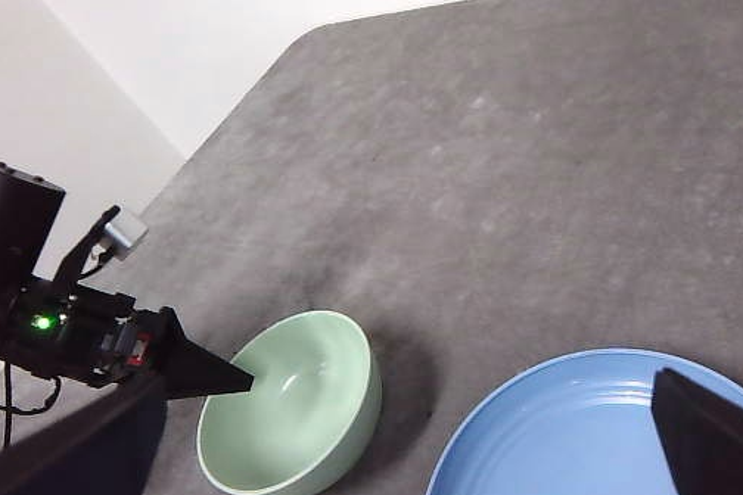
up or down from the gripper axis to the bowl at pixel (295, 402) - down
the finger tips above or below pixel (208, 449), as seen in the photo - above
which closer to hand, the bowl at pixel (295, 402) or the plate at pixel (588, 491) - the plate
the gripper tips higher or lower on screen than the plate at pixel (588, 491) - higher
